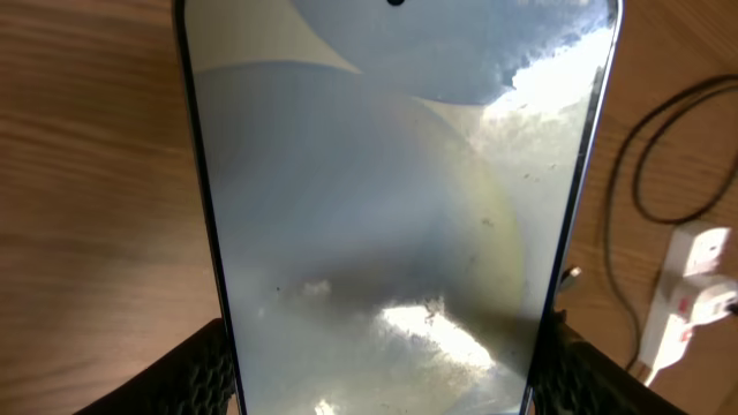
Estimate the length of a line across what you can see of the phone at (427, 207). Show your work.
Real span: about 7.6 cm
Endpoints: (204, 207), (574, 207)
Apparent span = 574 - 204 = 370 px
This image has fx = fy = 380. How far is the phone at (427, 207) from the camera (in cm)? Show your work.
Depth = focal length * real span / apparent span = 380 * 7.6 / 370 = 7.8 cm
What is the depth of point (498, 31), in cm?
6.5
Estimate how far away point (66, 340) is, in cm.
25.0
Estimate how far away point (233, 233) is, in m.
0.077
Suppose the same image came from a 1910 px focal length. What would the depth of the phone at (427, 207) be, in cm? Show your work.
Depth = focal length * real span / apparent span = 1910 * 7.6 / 370 = 39.2 cm
